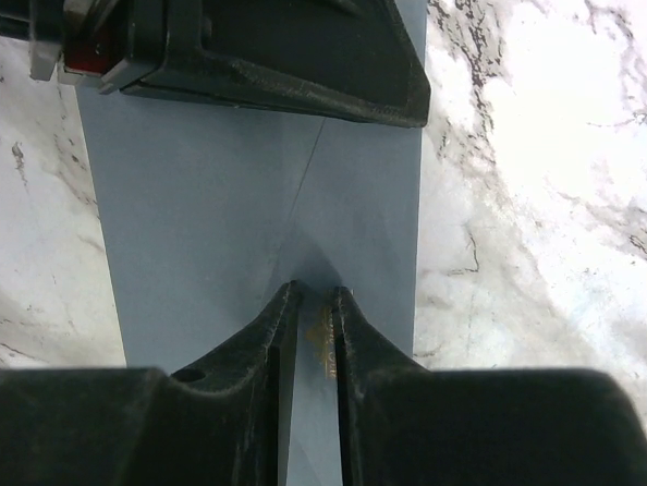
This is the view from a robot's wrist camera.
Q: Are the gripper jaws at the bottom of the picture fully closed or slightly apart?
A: The gripper jaws are slightly apart.
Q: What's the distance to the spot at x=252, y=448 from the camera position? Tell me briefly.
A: About 7 centimetres from the camera.
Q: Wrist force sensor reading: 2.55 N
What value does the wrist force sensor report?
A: 2.55 N.
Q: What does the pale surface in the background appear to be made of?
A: Marble or a marble-patterned material.
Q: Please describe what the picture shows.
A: A black gripper is positioned above a flat, grey-blue rectangular item lying on a white surface with dark veining, and another black mechanical part is visible at the top.
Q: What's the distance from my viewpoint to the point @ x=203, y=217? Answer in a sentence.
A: It's 15 centimetres away.
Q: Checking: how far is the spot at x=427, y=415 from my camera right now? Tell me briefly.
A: About 3 centimetres from the camera.
